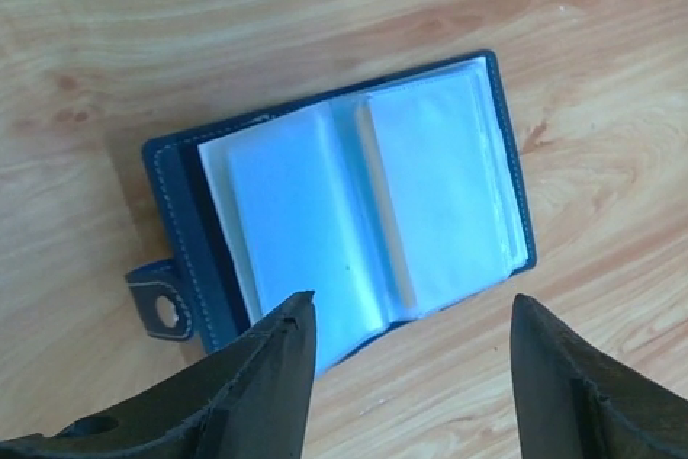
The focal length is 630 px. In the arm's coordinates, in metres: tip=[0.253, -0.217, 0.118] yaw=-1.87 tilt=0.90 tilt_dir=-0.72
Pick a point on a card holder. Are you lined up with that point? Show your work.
Card holder: pixel (344, 193)
Going straight down, the gripper lands at: (300, 259)
Offset right in the picture ≈ 0.020 m
Offset up in the picture ≈ 0.023 m
Picture right, in the arm's axes = (cos(yaw), sin(yaw)) = (cos(-1.87), sin(-1.87)) = (-0.295, -0.956)
Picture up, in the arm's axes = (-sin(yaw), cos(yaw)) = (0.956, -0.295)
Move = offset right * picture right + offset up * picture up = 0.020 * (-0.295, -0.956) + 0.023 * (0.956, -0.295) = (0.016, -0.026) m
Goal = tip + move = (0.253, -0.217) + (0.016, -0.026) = (0.269, -0.243) m
Length of the move = sqrt(0.016^2 + (-0.026)^2) = 0.031 m
Lined up (within 0.02 m)? 0.031 >= 0.02, so no
